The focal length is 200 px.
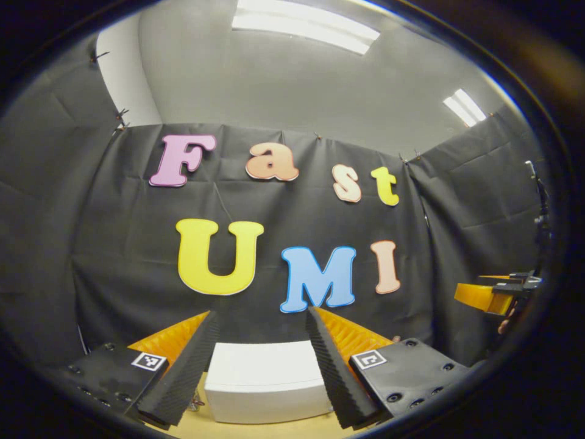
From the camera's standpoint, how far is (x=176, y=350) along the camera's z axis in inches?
2.71

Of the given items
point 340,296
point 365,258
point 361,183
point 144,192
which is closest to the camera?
point 144,192

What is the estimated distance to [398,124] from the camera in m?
2.055

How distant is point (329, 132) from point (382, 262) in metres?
2.078

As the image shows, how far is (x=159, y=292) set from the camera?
0.546 m

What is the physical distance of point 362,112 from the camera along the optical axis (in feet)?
6.417

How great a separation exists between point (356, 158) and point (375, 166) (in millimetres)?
151

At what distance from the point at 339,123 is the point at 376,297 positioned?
7.367 ft

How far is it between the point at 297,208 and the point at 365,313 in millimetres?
682

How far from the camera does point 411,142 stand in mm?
2309

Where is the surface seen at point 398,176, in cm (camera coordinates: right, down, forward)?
(77.8, -34.6, 123.4)

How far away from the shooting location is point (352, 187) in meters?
1.050

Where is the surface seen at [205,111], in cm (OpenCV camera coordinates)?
(-100.2, -155.2, 189.6)

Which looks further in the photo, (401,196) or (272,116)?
(272,116)

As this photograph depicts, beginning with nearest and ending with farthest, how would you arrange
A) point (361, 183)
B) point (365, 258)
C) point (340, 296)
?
point (340, 296), point (365, 258), point (361, 183)

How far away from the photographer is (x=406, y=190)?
1195 millimetres

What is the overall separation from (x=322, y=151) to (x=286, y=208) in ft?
1.632

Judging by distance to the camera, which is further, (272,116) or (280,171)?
(272,116)

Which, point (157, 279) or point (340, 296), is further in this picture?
point (340, 296)

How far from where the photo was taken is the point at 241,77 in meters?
1.499

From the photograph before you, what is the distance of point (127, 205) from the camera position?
60.7cm

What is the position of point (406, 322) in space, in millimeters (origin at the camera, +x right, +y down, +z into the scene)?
(694, 643, 827)

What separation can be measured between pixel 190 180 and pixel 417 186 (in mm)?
1453
